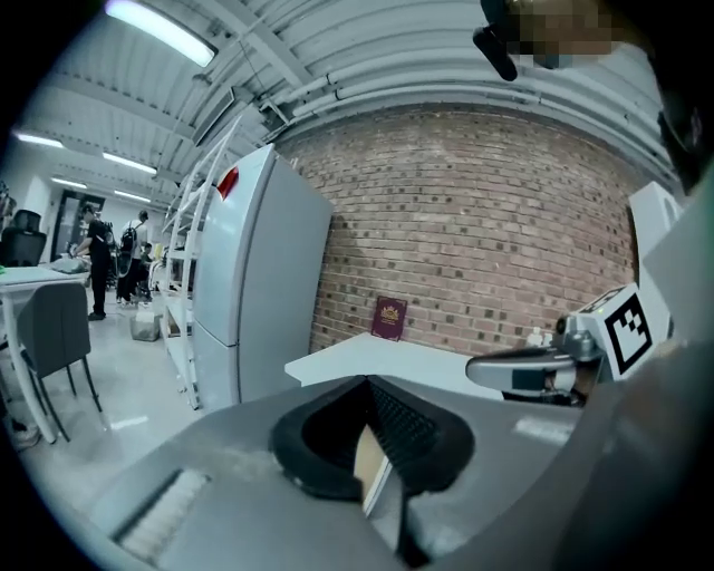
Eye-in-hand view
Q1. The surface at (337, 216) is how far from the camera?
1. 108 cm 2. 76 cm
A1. 1

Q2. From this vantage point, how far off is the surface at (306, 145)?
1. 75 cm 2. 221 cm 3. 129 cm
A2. 3

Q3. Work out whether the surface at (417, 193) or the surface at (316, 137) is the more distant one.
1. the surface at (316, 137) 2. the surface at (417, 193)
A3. 1

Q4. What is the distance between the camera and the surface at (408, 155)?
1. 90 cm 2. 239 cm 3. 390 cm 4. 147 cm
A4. 1

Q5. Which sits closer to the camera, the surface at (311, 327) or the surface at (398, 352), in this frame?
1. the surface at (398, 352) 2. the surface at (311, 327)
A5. 1

